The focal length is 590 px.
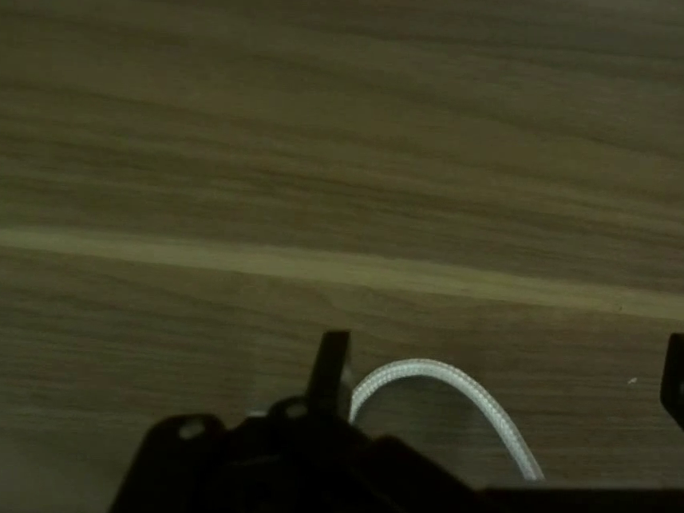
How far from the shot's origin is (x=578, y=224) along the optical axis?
208mm

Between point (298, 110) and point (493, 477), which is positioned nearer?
point (298, 110)

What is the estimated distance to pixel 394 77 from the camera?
192 millimetres

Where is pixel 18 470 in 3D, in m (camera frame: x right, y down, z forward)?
(-0.129, 0.086, 0.247)

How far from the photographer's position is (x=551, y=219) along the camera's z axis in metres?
0.207

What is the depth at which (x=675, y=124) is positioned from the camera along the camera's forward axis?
195mm

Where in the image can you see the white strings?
(444, 372)

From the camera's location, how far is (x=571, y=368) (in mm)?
229

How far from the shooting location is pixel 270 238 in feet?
0.694

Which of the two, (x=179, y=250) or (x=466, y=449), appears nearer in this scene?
(x=179, y=250)

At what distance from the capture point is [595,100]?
0.632 ft

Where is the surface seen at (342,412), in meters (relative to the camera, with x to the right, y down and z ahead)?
(0.000, 0.035, 0.131)

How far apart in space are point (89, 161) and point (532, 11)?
0.500 ft

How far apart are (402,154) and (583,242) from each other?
0.075m

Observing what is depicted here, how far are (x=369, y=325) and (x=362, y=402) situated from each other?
0.108 ft

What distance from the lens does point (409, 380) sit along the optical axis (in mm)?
231

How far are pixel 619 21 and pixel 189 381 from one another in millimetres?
200

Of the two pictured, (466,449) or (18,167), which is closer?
(18,167)
